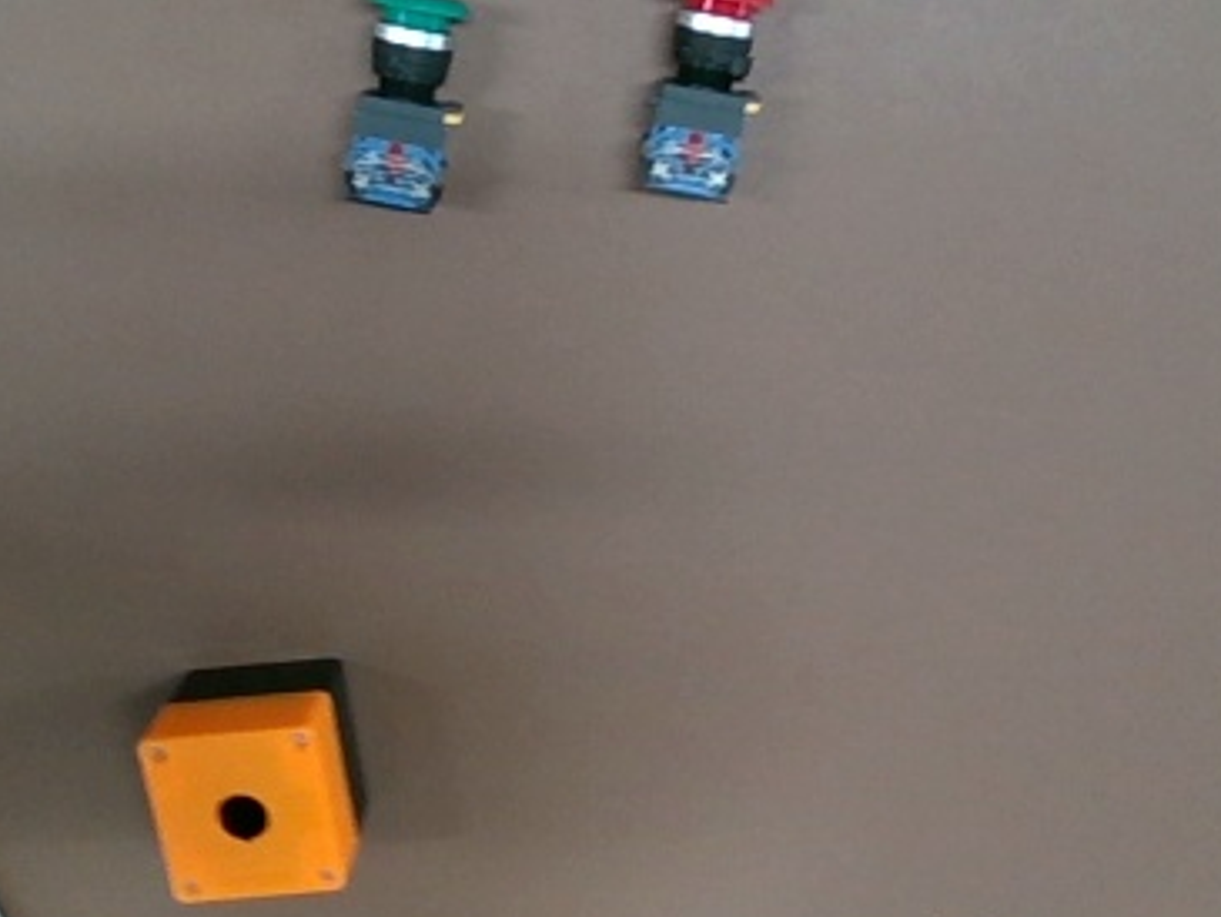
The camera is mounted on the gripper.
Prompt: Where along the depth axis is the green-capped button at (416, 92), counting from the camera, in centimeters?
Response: 48.4 cm

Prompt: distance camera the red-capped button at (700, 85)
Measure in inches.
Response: 18.9 in

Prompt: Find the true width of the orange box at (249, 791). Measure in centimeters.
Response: 8.1 cm

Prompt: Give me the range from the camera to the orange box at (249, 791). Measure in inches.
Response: 20.7 in

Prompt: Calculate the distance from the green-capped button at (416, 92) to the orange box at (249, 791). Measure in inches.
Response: 11.2 in

